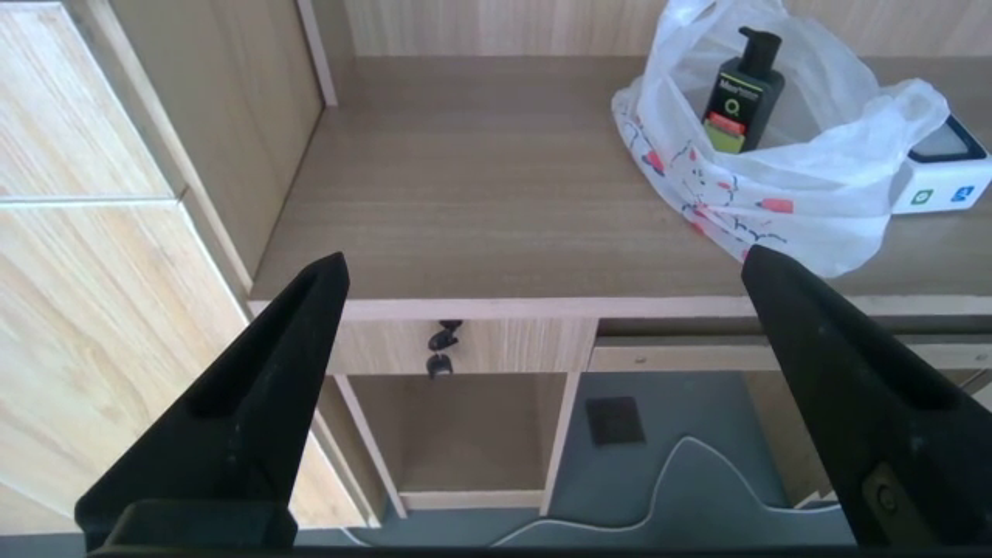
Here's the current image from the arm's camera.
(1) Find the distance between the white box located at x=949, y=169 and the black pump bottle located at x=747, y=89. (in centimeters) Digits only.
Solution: 20.9
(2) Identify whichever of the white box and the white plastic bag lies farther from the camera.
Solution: white box
